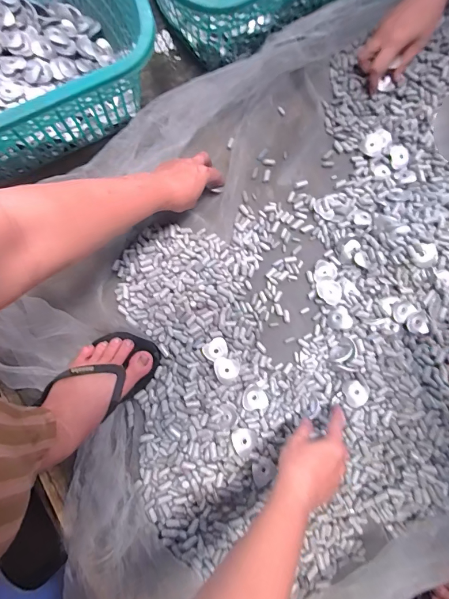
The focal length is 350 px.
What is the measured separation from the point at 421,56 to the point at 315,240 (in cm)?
32.5

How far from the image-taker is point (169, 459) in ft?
1.562

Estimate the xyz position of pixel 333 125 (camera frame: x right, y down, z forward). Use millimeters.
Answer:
(183, -293, 586)

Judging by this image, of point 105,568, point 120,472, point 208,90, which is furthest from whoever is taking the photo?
point 208,90

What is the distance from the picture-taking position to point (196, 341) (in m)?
0.500

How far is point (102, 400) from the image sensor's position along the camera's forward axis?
1.502 feet

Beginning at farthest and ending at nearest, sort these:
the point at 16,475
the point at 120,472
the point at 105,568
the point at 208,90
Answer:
the point at 208,90 → the point at 120,472 → the point at 105,568 → the point at 16,475

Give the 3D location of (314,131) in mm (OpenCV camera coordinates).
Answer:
(151, -280, 581)

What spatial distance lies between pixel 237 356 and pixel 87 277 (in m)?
0.253

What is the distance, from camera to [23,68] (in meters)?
0.523

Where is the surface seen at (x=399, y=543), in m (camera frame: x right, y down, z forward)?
(0.227, 0.317, 0.456)

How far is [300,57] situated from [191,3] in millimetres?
177

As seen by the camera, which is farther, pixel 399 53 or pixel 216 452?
pixel 399 53

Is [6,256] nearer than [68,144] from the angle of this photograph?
Yes

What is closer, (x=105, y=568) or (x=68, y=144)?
(x=105, y=568)

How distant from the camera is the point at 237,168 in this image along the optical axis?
0.564 meters

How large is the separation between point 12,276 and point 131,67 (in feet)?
1.004

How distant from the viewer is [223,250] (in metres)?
0.540

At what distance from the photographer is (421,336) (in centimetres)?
51.9

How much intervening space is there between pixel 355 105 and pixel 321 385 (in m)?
0.464

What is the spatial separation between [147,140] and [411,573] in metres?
0.673

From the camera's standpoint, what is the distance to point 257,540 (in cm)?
30.6

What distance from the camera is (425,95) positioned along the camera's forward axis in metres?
0.540
